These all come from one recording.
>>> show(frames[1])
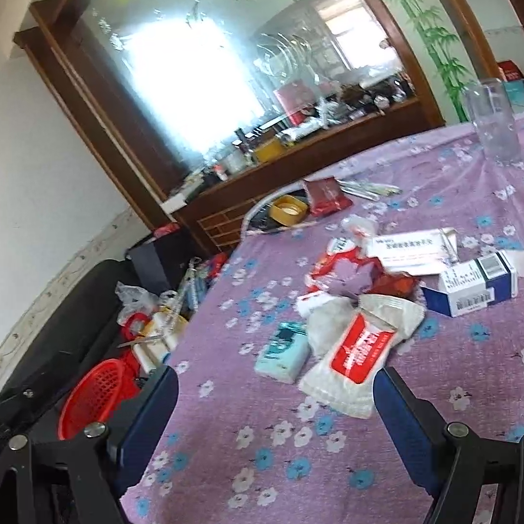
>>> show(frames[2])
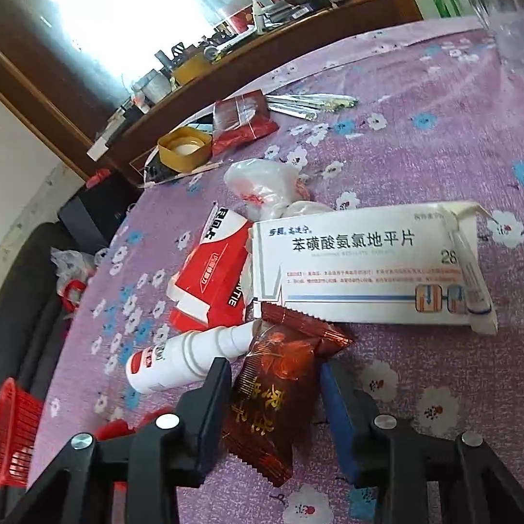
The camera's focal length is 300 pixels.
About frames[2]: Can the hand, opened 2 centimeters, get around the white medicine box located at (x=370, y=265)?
No

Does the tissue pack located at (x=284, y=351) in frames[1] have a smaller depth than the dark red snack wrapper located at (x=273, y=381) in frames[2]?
No

